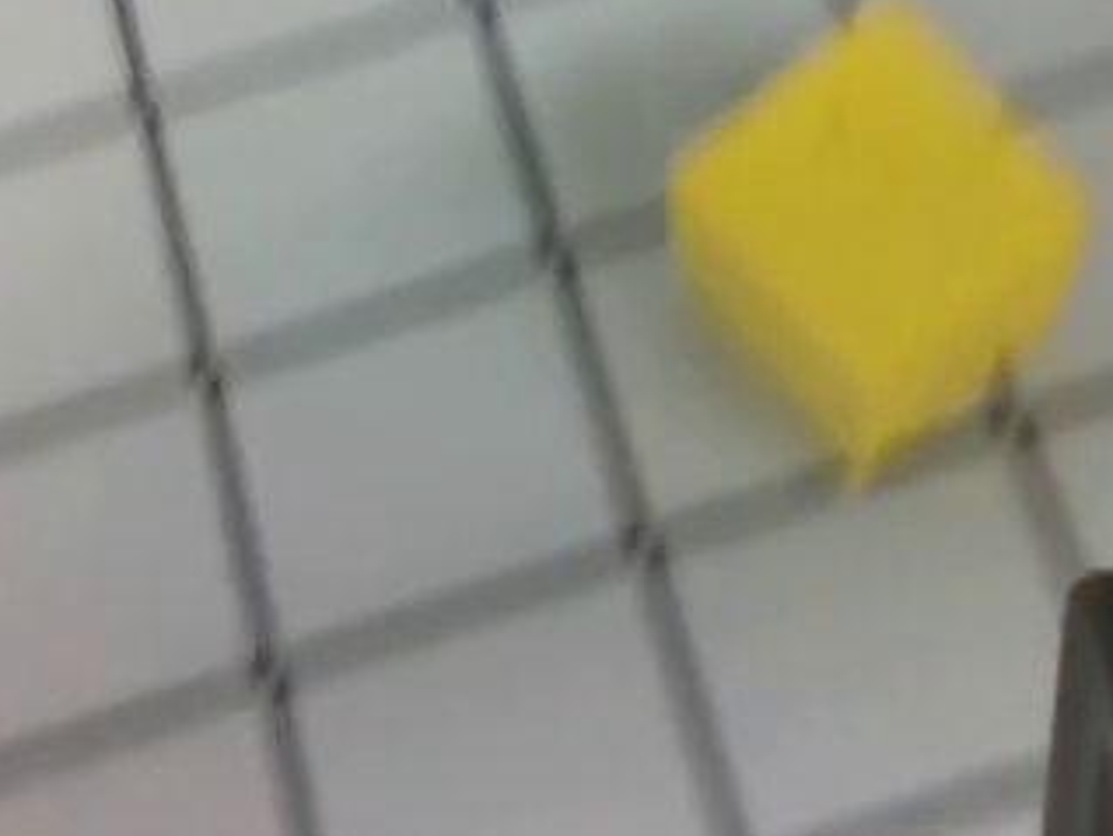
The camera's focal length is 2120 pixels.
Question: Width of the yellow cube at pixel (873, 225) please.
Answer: The real-world width of the yellow cube at pixel (873, 225) is close to 4.3 centimetres.

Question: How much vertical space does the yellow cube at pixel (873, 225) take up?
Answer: The yellow cube at pixel (873, 225) rises 3.4 centimetres from the table.

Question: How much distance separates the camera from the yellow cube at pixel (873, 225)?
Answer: The yellow cube at pixel (873, 225) is at a depth of 23.8 centimetres.

